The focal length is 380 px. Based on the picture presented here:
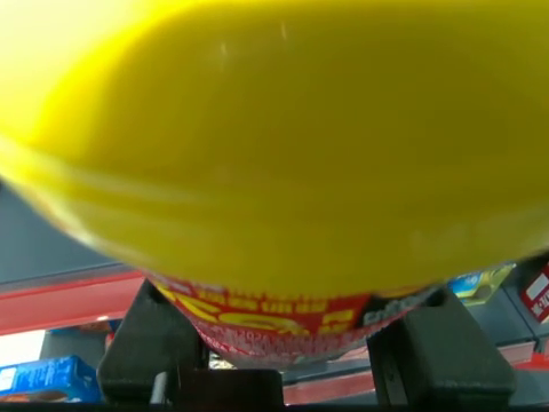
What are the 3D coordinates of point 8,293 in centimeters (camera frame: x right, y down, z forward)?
(-21.5, 7.1, 28.7)

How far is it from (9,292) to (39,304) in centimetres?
2.5

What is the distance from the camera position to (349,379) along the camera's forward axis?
614 millimetres

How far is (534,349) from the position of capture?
67.7cm

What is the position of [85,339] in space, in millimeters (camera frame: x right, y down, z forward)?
(-338, 237, 641)

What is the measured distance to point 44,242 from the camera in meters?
0.31

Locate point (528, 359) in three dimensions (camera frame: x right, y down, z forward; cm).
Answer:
(45.4, 27.6, 69.5)

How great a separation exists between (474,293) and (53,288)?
2.119 feet

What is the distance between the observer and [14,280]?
11.26 inches

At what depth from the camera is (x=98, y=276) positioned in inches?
11.50

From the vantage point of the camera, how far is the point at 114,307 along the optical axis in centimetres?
30.2

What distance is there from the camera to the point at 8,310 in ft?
0.95

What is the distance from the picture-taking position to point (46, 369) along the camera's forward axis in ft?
1.84

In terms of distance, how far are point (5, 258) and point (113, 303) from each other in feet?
0.34

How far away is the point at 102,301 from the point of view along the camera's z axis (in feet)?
0.98
